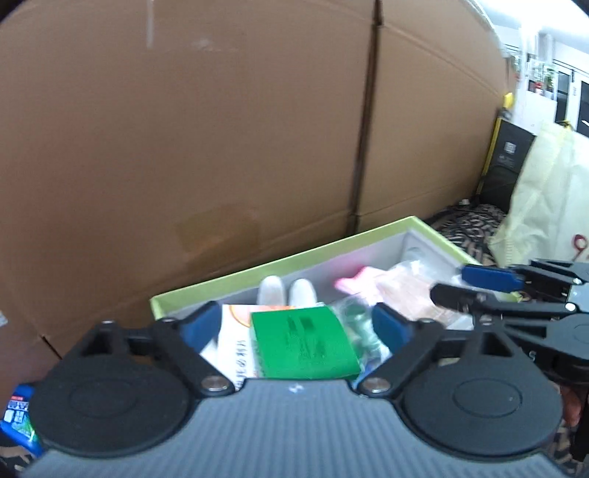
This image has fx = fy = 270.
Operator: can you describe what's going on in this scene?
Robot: a grey and black gripper with blue tips is in front of a bin holding a mix of packaged items. a big sheet of brown cardboard stands behind it, and there's a pale bag and part of a bright room off to the right.
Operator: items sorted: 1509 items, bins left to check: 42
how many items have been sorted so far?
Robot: 1509 items
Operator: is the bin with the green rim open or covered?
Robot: it's open at the top, with items visible inside.
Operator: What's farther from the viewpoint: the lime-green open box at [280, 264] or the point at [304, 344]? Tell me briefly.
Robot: The lime-green open box is more distant.
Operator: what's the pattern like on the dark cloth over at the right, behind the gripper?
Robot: black and white, swirly print
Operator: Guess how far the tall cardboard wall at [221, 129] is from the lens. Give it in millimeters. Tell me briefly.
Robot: Its depth is about 167 mm.
